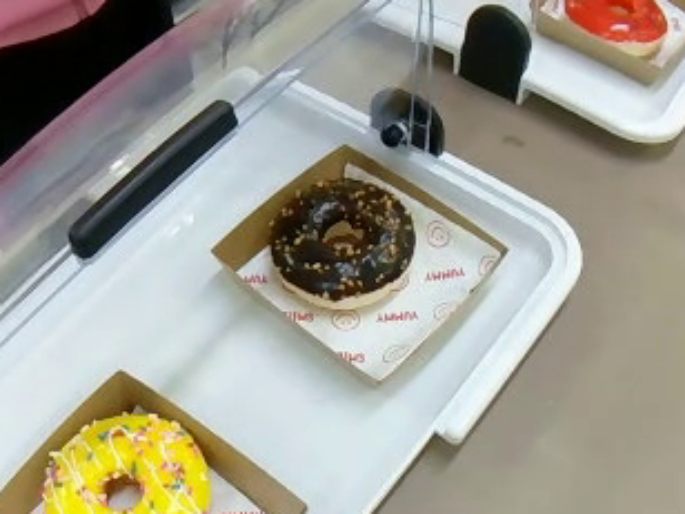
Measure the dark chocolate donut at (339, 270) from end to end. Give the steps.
Physical span ≈ 9.3 cm
Opposite edges: (279, 273), (405, 206)
Span in the image = √((405 - 279)² + (273 - 206)²) = 143 px
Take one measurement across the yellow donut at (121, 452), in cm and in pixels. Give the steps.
Physical span ≈ 9.1 cm
Opposite edges: (45, 496), (210, 496)
Span in the image = 210 - 45 = 165 px
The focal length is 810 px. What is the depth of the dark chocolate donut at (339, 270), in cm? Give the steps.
Distance = focal length · physical span / span in the image = 810 · 9.3 / 143 = 52.7 cm
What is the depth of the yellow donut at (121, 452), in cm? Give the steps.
Distance = focal length · physical span / span in the image = 810 · 9.1 / 165 = 44.7 cm
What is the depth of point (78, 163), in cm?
33.3
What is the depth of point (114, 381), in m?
0.460
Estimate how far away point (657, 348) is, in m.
0.490
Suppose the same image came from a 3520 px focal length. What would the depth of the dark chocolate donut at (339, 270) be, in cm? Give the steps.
Distance = focal length · physical span / span in the image = 3520 · 9.3 / 143 = 228.9 cm
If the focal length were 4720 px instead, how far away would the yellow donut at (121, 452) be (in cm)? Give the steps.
Distance = focal length · physical span / span in the image = 4720 · 9.1 / 165 = 260.3 cm
